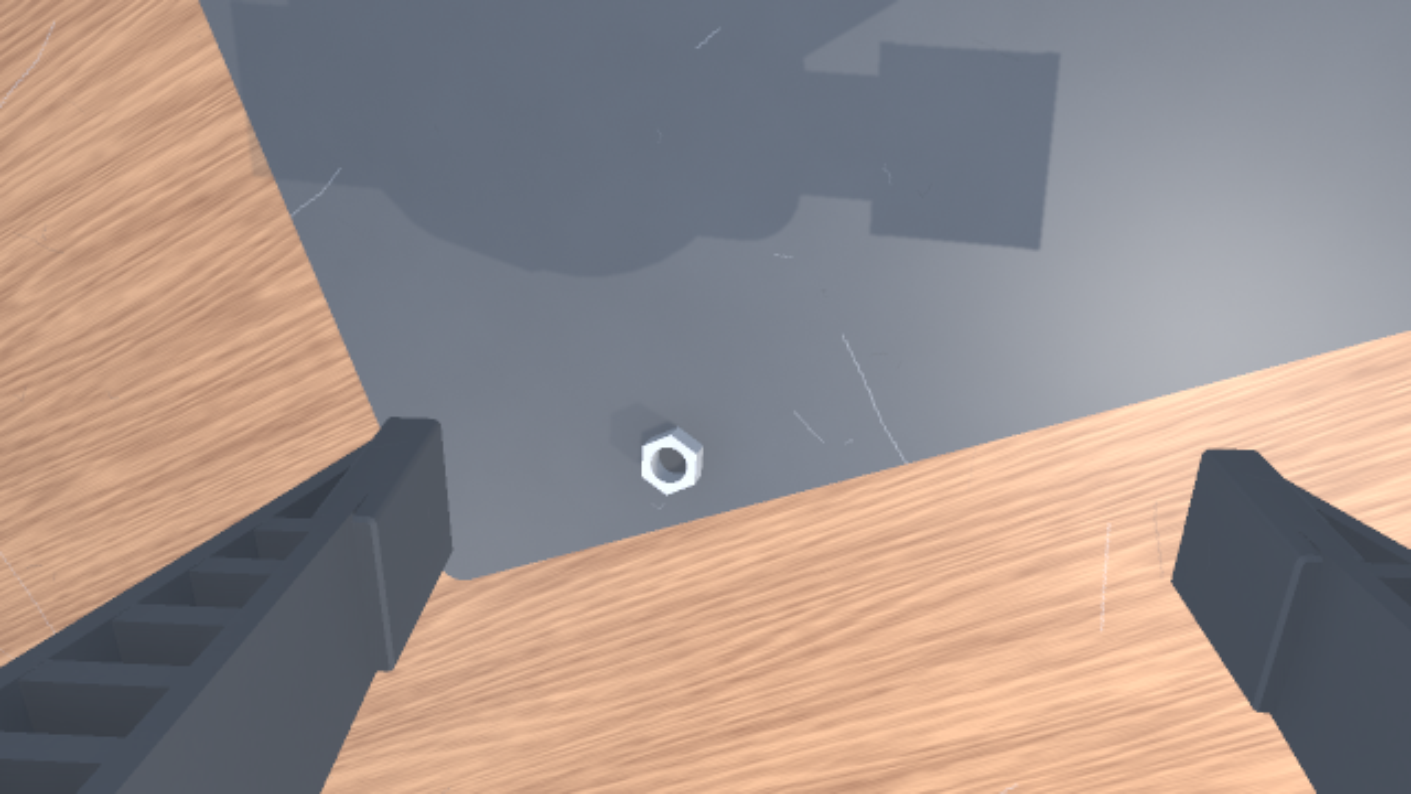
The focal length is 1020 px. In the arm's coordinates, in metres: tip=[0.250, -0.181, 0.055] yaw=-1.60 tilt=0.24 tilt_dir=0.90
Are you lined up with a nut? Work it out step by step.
Nut: at (660, 473)
Going straight down, the gripper lands at: (890, 302)
Gap right in the image ≈ -0.062 m
Gap up in the image ≈ -0.054 m
Image right, in the arm's axes = (cos(yaw), sin(yaw)) = (cos(-1.60), sin(-1.60)) = (-0.029, -1.000)
Image up, in the arm's axes = (-sin(yaw), cos(yaw)) = (1.000, -0.029)
Move = gap right × image right + gap up × image up = -0.062 × (-0.029, -1.000) + (-0.054) × (1.000, -0.029) = (-0.052, 0.064) m
New position = tip + move = (0.250, -0.181) + (-0.052, 0.064) = (0.198, -0.117) m
Length of the move = √((-0.052)² + 0.064²) = 0.082 m
Lined up (within 0.02 m)? 0.082 ≥ 0.02, so no
